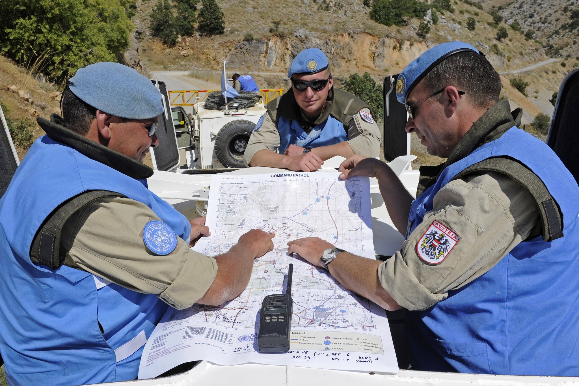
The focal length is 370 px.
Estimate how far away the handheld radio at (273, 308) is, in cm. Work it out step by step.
Opposite edges: (289, 264), (282, 351)
True span ≈ 26.4 cm
Apparent span = √((289 - 282)² + (351 - 264)²) = 87 px
Distance = focal length × true span / apparent span = 370 × 26.4 / 87 = 112.3 cm
